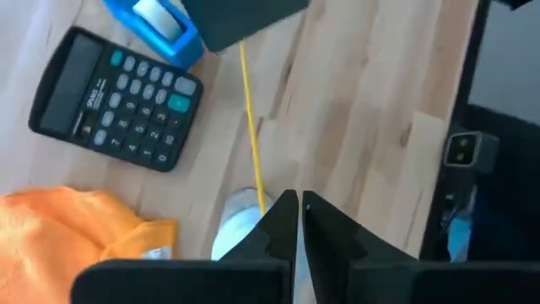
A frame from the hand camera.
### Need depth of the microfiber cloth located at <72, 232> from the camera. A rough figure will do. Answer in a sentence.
I'd say 290 millimetres.

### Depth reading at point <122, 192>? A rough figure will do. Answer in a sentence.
I'd say 318 millimetres.

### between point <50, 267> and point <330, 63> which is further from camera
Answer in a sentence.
Point <330, 63> is more distant.

